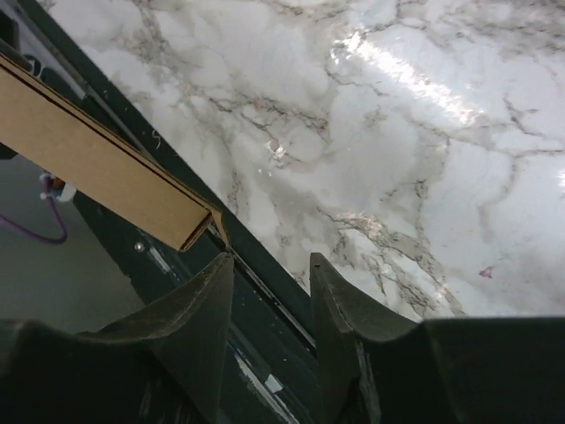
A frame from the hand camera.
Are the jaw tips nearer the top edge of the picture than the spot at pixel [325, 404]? yes
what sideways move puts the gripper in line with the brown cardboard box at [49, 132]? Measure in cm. left: 8.5
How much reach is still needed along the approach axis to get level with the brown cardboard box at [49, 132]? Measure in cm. 3.0
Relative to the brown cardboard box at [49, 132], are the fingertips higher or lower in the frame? lower
